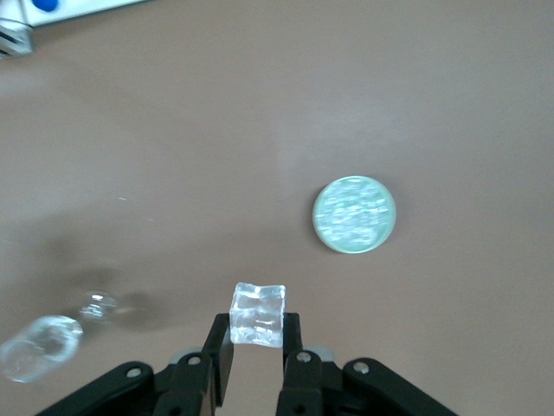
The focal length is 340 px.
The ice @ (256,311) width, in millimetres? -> 25 mm
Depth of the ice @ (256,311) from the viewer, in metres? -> 0.155 m
